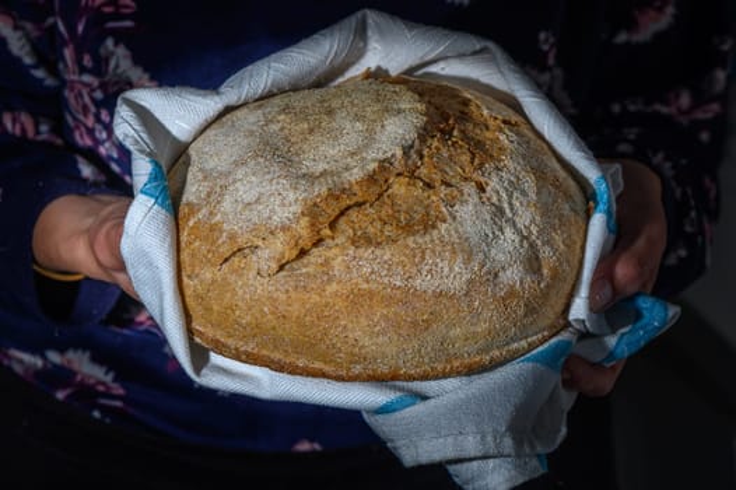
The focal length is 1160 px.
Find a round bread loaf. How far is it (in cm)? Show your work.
Pixel: (377, 231)
Edge pixels: (181, 231), (584, 234)
Apparent size = √((584 - 181)² + (234 - 231)²) = 403 px
Actual size ≈ 24.0 cm
Depth = focal length · actual size / apparent size = 1160 · 24.0 / 403 = 69.1 cm
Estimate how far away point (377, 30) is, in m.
0.77
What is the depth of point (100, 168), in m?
0.92
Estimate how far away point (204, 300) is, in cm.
69.8
